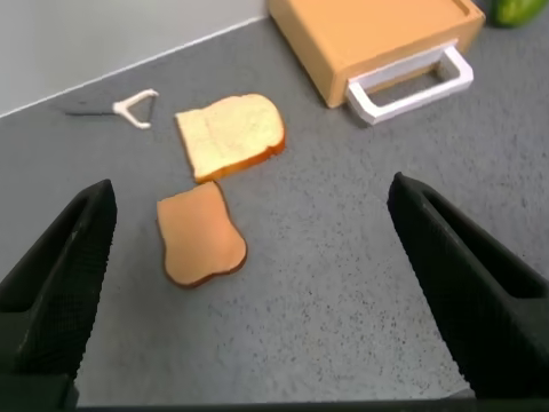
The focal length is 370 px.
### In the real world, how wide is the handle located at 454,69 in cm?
roughly 6 centimeters

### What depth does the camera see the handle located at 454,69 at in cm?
roughly 46 centimeters

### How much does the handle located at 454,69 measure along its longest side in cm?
roughly 15 centimeters

